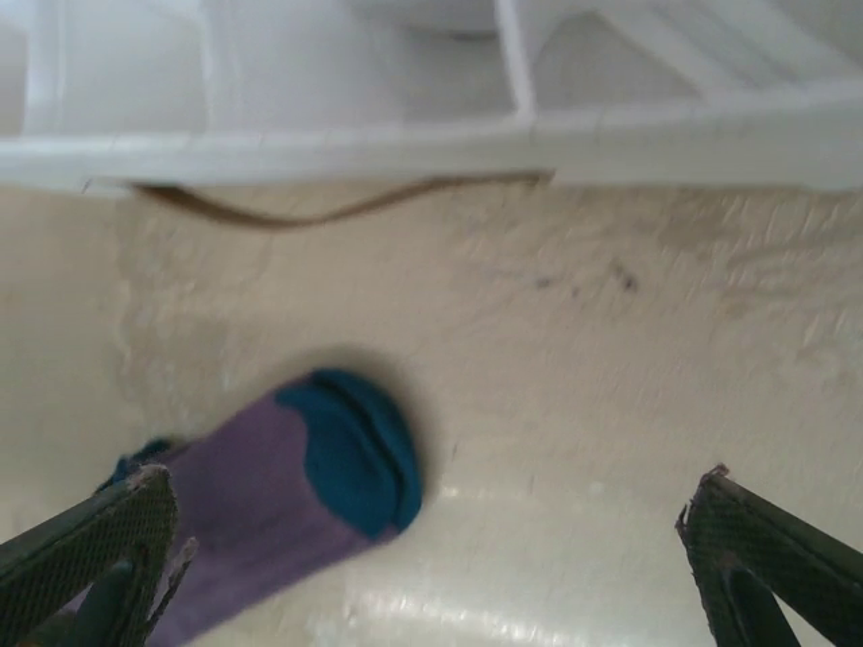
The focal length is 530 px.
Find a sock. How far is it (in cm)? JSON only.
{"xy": [304, 481], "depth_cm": 21.4}
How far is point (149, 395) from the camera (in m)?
0.273
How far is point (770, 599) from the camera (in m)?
0.079
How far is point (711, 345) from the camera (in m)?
0.166
